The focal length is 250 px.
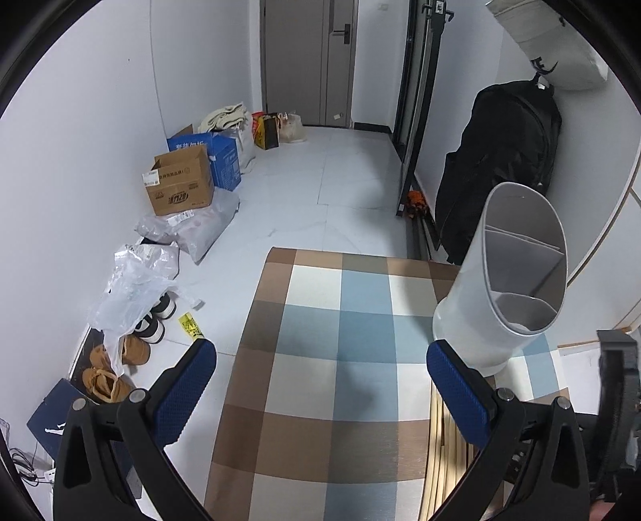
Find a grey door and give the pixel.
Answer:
[309, 60]

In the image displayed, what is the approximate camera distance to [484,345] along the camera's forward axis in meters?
0.181

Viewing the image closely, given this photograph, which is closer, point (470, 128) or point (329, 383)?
point (329, 383)

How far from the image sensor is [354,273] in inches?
12.73

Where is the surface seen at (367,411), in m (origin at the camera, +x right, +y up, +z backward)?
(0.045, -0.132, -0.207)

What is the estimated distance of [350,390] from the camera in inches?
8.70

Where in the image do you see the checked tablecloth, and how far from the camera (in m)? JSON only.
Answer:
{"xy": [321, 341], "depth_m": 0.257}

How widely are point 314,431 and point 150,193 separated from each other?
1.023m

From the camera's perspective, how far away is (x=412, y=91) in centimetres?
143.5

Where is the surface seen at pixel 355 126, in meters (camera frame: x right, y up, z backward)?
(0.347, 1.437, -2.089)

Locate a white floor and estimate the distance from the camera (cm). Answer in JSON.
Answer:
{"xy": [321, 192], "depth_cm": 124.4}

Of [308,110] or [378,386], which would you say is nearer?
[378,386]

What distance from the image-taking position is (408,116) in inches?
61.96

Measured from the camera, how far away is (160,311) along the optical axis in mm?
679

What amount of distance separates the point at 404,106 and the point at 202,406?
2306 millimetres

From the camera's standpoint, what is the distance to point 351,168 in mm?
1466

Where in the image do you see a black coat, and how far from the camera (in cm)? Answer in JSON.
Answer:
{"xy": [497, 168], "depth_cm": 34.0}

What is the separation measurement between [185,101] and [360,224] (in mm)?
1163

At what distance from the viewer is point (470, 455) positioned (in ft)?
0.531

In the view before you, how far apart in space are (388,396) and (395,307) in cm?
11.2

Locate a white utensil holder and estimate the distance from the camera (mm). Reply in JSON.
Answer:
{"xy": [505, 281], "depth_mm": 197}

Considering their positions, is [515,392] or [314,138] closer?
[515,392]
